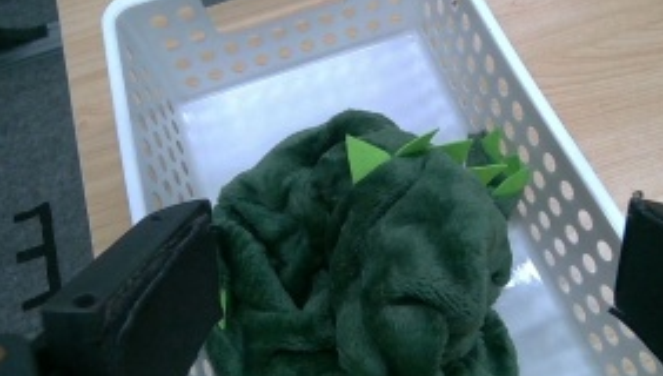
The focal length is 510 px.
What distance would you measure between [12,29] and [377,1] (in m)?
1.112

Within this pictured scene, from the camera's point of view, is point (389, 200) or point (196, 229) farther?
point (389, 200)

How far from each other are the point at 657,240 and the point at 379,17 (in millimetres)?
246

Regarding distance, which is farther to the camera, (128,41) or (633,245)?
(128,41)

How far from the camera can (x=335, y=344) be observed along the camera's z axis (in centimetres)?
19.8

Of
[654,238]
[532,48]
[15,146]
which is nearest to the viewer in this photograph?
[654,238]

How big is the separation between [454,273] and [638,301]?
67 millimetres

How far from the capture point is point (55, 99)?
1080mm

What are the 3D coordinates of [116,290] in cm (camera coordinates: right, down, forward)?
(-2.8, 1.3, 6.7)

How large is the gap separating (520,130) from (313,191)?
0.314 ft

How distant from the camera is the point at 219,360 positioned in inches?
7.94

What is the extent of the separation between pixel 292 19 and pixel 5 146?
0.979 m

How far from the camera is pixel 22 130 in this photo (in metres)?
1.054

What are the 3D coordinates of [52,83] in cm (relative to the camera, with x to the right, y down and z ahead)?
(-58.0, -21.8, 109.8)

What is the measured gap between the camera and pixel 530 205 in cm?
23.7

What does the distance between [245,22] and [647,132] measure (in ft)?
0.775

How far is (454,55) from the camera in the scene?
0.883 feet

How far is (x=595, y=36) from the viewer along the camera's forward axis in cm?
30.6

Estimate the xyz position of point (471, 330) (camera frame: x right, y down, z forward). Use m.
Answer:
(0.046, 0.047, 0.164)

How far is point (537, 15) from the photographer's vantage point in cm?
31.8

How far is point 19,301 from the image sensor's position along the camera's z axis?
35.45 inches

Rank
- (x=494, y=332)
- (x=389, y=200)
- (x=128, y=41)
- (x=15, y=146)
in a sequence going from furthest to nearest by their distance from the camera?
(x=15, y=146)
(x=128, y=41)
(x=494, y=332)
(x=389, y=200)

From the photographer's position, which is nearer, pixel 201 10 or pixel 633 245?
pixel 633 245
